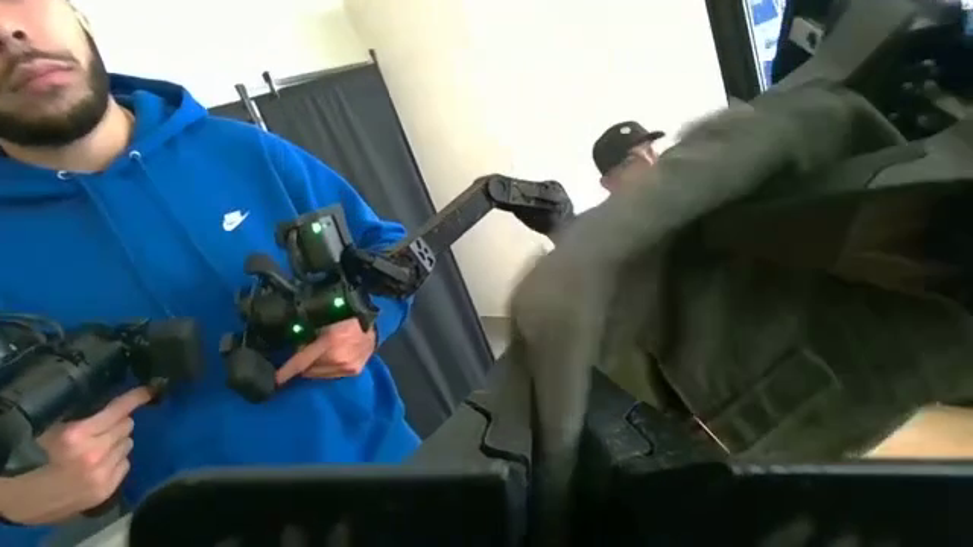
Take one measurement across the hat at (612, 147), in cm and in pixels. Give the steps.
Physical span ≈ 15.9 cm
Opposite edges: (594, 159), (643, 128)
Apparent span = √((643 - 594)² + (159 - 128)²) = 58 px
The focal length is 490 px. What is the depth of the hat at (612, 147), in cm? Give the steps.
Depth = focal length × physical span / apparent span = 490 × 15.9 / 58 = 134.3 cm
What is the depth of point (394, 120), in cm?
212.6
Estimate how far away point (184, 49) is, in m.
1.90
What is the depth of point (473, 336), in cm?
238.6
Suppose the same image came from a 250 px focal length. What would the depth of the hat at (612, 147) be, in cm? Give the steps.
Depth = focal length × physical span / apparent span = 250 × 15.9 / 58 = 68.5 cm
